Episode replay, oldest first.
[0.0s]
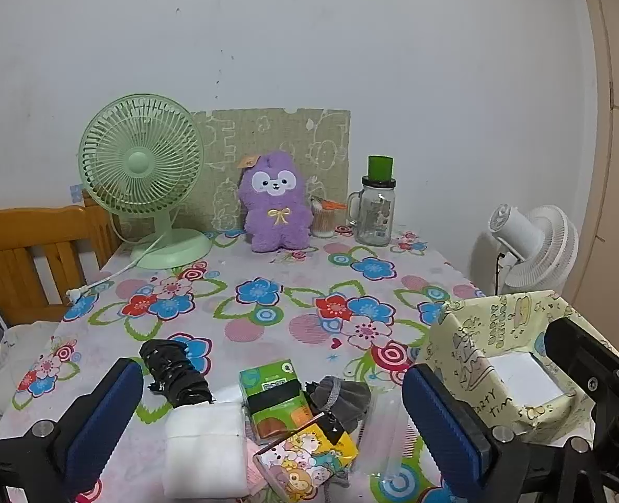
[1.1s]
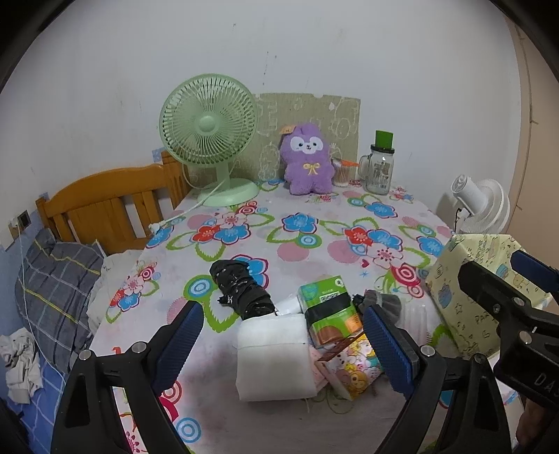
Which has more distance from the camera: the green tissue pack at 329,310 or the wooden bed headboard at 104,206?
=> The wooden bed headboard.
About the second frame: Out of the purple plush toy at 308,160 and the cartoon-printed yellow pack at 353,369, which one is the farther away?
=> The purple plush toy.
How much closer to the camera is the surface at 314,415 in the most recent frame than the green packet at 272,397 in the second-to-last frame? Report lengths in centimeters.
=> 11.9cm.
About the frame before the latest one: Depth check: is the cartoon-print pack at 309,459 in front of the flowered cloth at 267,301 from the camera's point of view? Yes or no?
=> Yes.
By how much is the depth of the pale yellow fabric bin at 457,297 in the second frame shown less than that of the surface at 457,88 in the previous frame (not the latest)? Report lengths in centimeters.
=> 53.2cm.
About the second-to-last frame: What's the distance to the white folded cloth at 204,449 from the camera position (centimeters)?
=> 21.6cm.
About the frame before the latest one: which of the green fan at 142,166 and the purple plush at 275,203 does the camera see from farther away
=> The purple plush.
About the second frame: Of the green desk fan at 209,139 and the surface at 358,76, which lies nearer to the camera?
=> The green desk fan at 209,139.
